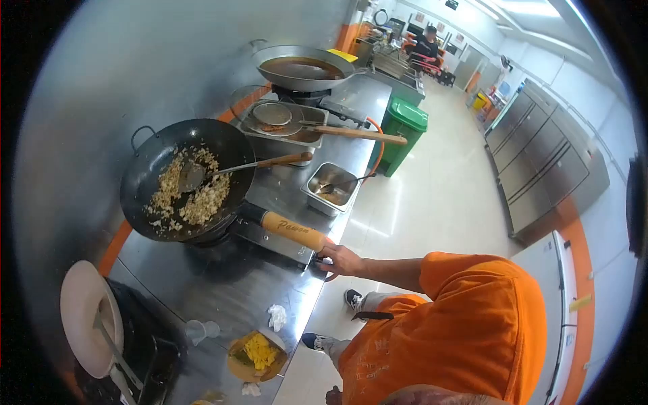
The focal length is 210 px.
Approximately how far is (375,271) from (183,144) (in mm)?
673

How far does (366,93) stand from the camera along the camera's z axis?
167.3cm

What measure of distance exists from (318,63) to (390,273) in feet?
3.428

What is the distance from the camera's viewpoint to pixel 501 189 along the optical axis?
2.493 meters

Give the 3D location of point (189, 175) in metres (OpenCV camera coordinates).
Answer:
(-0.414, -0.087, 0.509)

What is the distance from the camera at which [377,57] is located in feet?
4.981

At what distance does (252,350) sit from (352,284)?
1.041m

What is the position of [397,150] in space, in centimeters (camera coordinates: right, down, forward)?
(64.7, -51.2, 183.6)

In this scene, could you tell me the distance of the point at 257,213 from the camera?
434 millimetres

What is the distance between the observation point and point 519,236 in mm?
1738

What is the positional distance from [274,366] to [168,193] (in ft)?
1.829

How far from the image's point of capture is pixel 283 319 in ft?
1.570

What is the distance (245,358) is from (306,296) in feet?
0.874

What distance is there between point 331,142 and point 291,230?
69.6 centimetres

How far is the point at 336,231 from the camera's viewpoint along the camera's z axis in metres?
0.696

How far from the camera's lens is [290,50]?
0.856m

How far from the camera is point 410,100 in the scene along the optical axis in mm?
1570

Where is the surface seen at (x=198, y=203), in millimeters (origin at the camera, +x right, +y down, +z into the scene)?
(-354, -2, 483)
